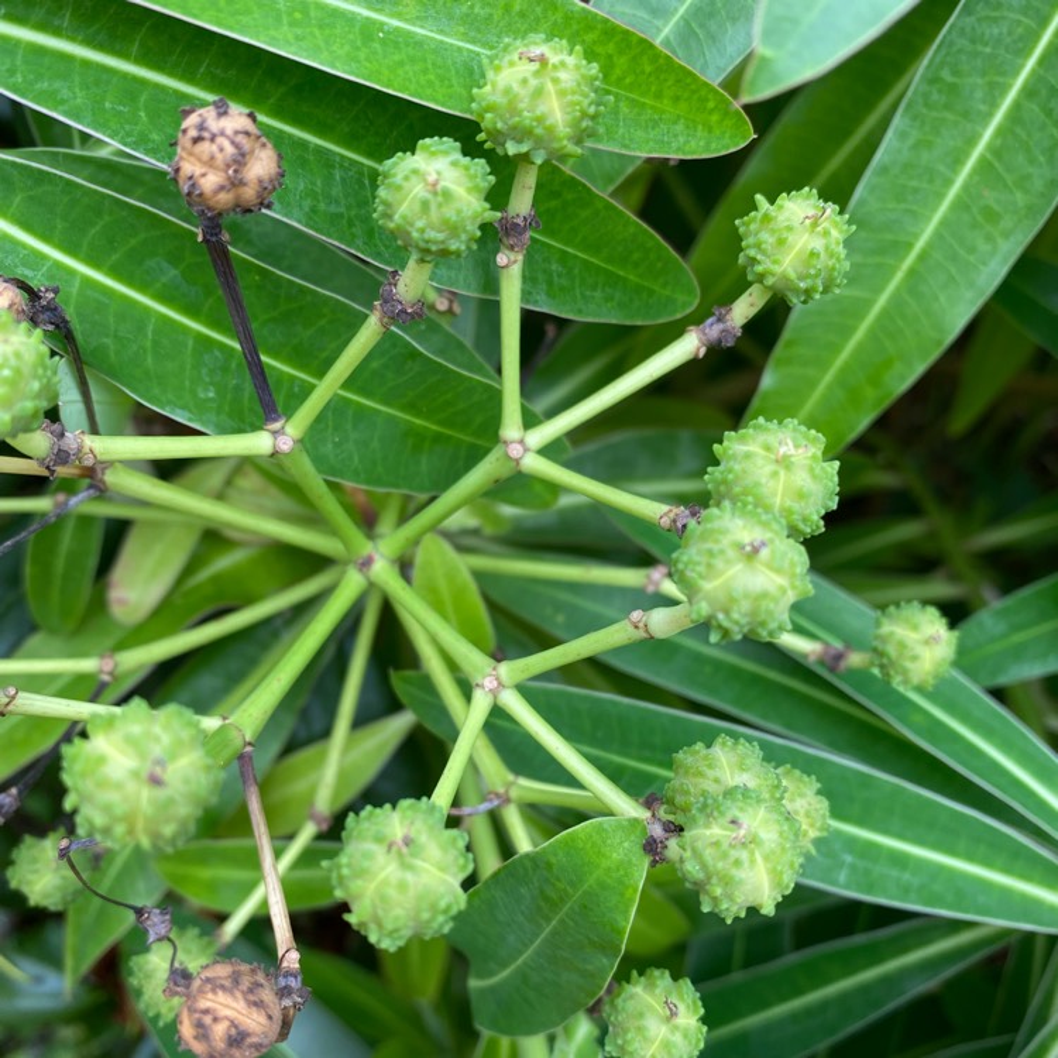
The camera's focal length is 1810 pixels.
gripper opening for the green leaf at (x=550, y=926): 8 millimetres.
estimated depth of the pale green stem at (x=219, y=512): 98 millimetres.
depth of the withered seed capsule at (x=225, y=161): 84 millimetres.
